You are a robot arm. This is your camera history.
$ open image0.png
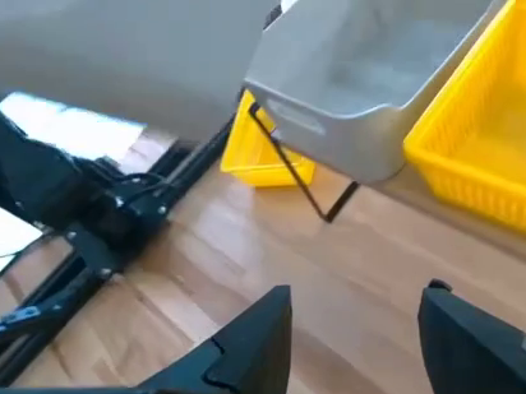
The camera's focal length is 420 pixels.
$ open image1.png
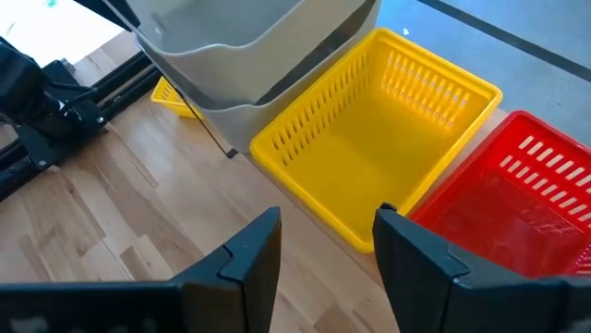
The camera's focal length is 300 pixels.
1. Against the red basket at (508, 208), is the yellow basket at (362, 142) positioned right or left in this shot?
left
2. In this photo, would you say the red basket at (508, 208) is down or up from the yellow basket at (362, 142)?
down
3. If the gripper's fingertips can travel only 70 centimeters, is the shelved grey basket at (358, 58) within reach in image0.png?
yes
